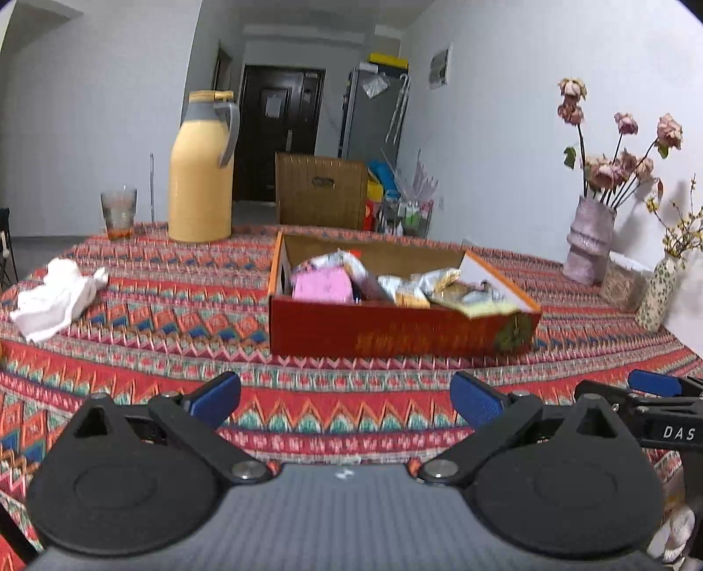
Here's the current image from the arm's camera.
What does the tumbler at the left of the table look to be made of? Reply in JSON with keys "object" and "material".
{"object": "tumbler", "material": "glass or clear plastic"}
How far away does the patterned tablecloth near x=175, y=316 sit from the point where this was shot? (in centimeters)
36.1
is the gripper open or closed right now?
open
Depth-wise, which is further back, the pink packet near x=323, y=284 or the yellow flask near x=202, y=175?
yellow flask
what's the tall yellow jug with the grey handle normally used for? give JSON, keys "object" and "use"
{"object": "yellow jug", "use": "holding and pouring drinks"}
From this vantage point, how far off is the point at x=187, y=84? (in centimeters)
208.8
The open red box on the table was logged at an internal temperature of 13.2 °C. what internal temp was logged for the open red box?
13.2 °C
